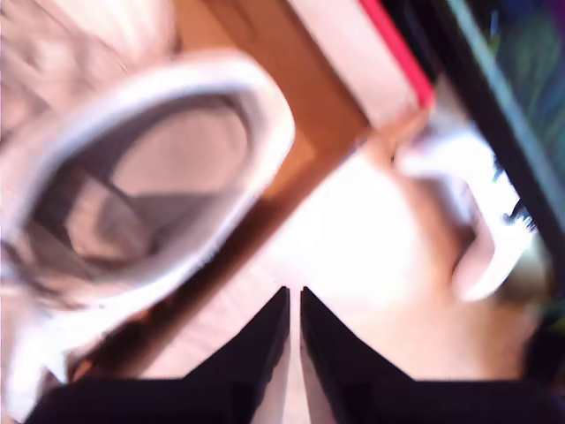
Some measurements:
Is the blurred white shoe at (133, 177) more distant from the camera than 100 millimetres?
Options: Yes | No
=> Yes
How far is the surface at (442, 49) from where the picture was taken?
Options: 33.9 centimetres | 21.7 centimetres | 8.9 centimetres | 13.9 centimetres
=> 21.7 centimetres
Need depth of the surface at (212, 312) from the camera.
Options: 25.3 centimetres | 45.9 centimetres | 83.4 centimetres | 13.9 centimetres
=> 25.3 centimetres
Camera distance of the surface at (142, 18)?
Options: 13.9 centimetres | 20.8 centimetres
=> 20.8 centimetres
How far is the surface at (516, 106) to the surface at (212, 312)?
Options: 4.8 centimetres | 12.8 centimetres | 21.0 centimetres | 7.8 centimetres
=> 21.0 centimetres
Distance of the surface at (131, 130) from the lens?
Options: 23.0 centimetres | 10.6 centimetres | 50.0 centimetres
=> 23.0 centimetres
